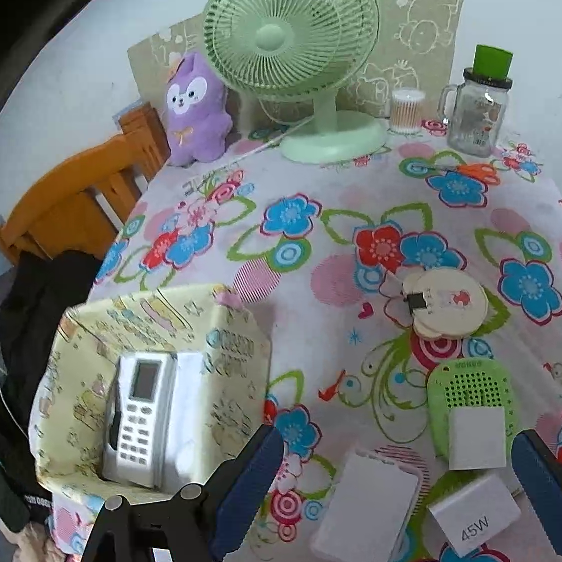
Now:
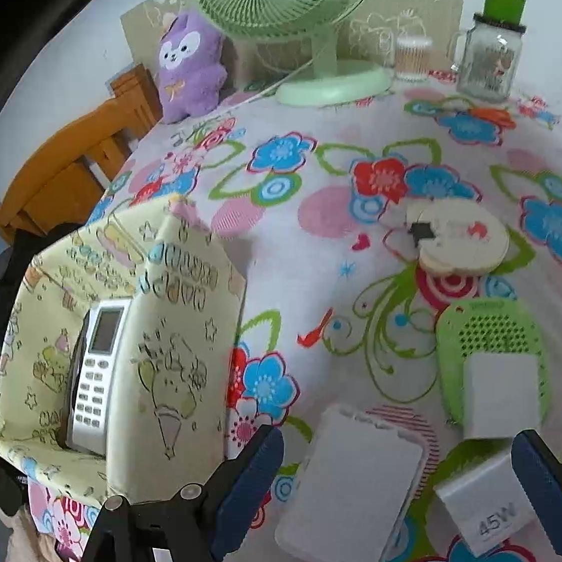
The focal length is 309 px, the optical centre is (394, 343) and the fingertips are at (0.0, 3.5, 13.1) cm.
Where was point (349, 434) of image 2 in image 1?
[363, 469]
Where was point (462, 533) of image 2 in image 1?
[450, 540]
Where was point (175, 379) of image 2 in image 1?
[233, 433]
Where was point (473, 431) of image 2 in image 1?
[455, 463]
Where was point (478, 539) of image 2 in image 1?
[461, 544]
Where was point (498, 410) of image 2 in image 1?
[475, 447]
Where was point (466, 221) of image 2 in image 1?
[452, 290]
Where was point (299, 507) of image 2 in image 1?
[327, 524]
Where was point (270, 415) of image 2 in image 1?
[299, 454]
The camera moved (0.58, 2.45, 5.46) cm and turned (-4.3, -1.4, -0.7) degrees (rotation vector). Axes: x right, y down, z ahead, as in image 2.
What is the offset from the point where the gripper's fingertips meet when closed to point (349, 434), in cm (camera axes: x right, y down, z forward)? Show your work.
Same point in image 1: (363, 469)
Lens distortion: small
With the camera's turn undone = (363, 469) rotated by (4.3, 1.4, 0.7) degrees = (370, 442)
Parallax in x = 370 - 349 = 21 px
Pixels from centre = 370 - 394 = -24 px
Depth = (focal length × move right - pixels from centre × move ahead) / parallax = (309 × 0.58 - (-24) × 5.46) / 21 = (179.22 - (-131.04)) / 21 = 310.26 / 21 = 14.8 cm
Right of the camera ≈ -2.3 cm
Down from the camera ≈ 4.5 cm
From the fingertips = (right, down, depth) - fingertips = (-2.3, 4.5, 14.8) - (0.0, 3.5, 13.1) = (-2.3, 1.0, 1.7) cm
Would the fingertips close on that exact spot? maybe
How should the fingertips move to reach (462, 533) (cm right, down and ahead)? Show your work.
Same point in image 1: (450, 540)
Lens distortion: too large to triangulate
Depth ≈ 13.1 cm
Right of the camera ≈ 3.4 cm
Down from the camera ≈ 9.5 cm
From the fingertips = (right, down, depth) - fingertips = (3.4, 9.5, 13.1) - (0.0, 3.5, 13.1) = (3.4, 6.0, 0.0) cm
Would the fingertips close on that exact spot? no
